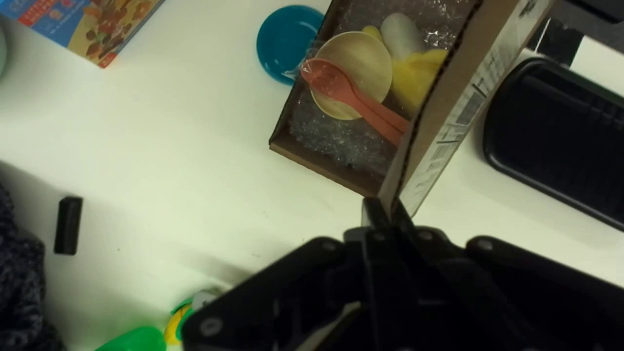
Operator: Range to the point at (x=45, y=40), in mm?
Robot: Approx. 436 mm.
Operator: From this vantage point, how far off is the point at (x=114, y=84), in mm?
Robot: Approx. 440 mm.
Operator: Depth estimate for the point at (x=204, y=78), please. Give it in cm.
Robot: Approx. 44.5 cm.
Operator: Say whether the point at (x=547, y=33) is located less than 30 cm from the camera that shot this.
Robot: No.
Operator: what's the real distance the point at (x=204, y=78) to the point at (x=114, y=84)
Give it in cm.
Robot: Approx. 11.0 cm.
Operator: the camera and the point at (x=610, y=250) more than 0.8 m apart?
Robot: No.
